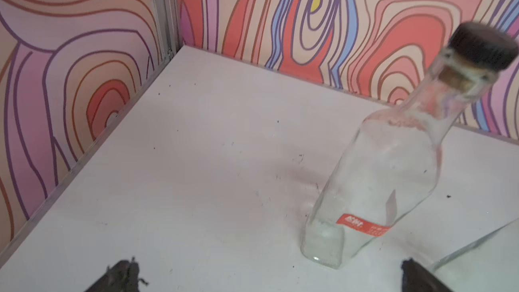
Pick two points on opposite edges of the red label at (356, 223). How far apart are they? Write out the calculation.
Physical span ≈ 4.0 cm
Edge pixels: (339, 218), (385, 233)
Span in pixels = √((385 − 339)² + (233 − 218)²) = 48 px
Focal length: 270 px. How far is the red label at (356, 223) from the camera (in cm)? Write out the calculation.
Depth = focal length × physical span ÷ span in pixels = 270 × 4.0 ÷ 48 = 22.5 cm
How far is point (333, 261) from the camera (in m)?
0.30
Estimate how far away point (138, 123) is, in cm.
40.8
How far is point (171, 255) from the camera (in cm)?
30.2
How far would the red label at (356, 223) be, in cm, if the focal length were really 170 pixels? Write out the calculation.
Depth = focal length × physical span ÷ span in pixels = 170 × 4.0 ÷ 48 = 14.2 cm
